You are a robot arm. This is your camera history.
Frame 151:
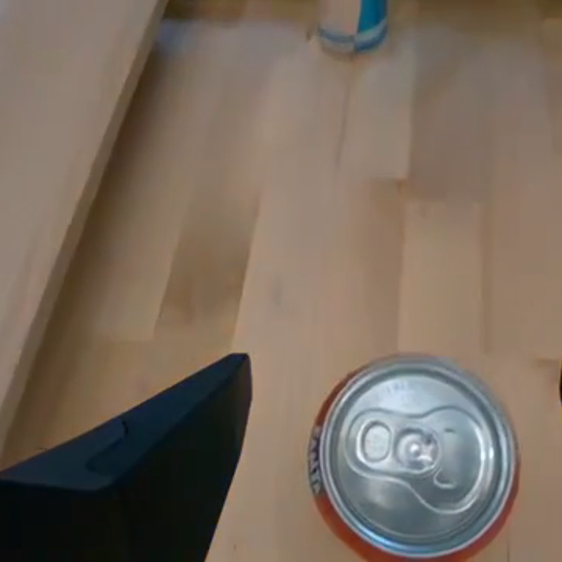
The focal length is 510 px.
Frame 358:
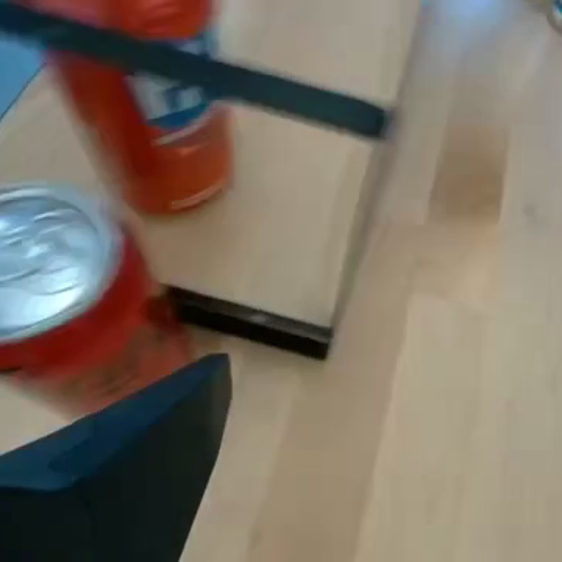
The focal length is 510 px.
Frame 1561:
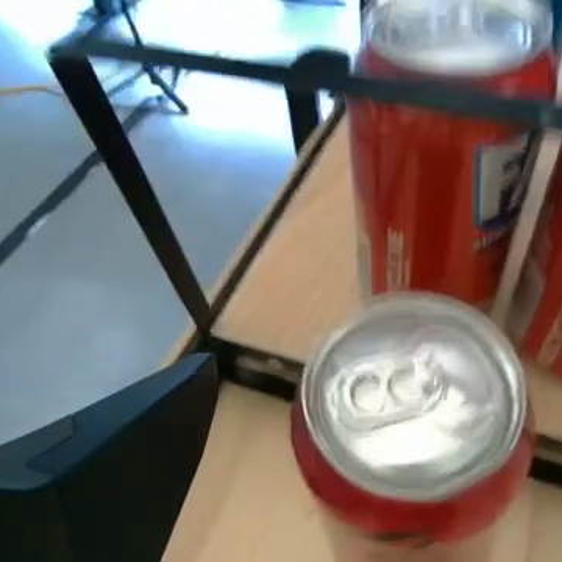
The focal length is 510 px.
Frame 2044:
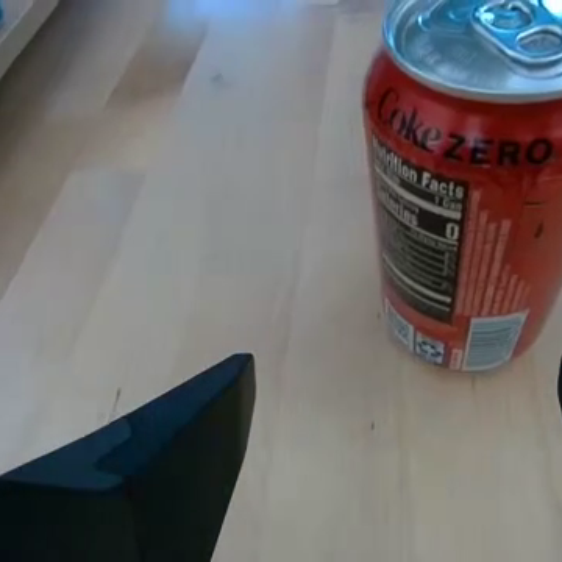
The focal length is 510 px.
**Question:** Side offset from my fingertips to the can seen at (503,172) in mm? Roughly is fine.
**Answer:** 23 millimetres right

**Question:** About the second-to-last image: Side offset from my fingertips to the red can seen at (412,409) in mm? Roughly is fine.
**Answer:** 5 millimetres right

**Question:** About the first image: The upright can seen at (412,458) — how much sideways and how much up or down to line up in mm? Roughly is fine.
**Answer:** 7 millimetres right / 37 millimetres down

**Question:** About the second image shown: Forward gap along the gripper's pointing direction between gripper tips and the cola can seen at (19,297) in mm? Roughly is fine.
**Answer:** Roughly 38 millimetres

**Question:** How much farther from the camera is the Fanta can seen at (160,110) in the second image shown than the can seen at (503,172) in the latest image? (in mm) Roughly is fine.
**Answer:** 79 millimetres

